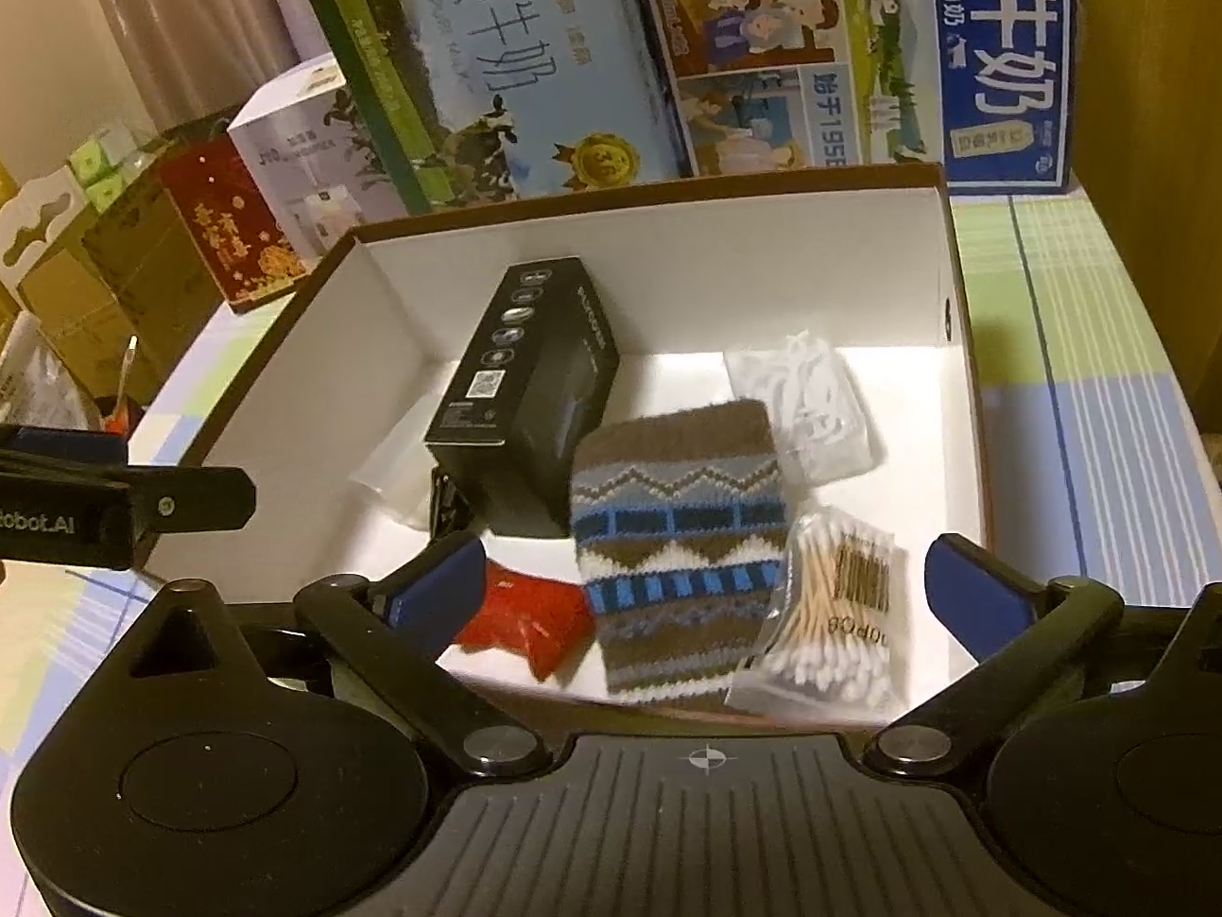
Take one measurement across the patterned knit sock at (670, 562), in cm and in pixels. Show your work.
Physical span ≈ 8.6 cm
Edges: (582, 578), (784, 543)
Span in pixels = √((784 − 582)² + (578 − 543)²) = 205 px
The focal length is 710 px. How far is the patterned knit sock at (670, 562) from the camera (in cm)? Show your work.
Depth = focal length × physical span / span in pixels = 710 × 8.6 / 205 = 29.8 cm
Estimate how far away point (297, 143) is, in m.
0.459
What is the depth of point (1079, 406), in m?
0.335
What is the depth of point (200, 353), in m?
0.559
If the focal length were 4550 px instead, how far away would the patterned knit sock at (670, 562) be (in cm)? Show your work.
Depth = focal length × physical span / span in pixels = 4550 × 8.6 / 205 = 190.9 cm
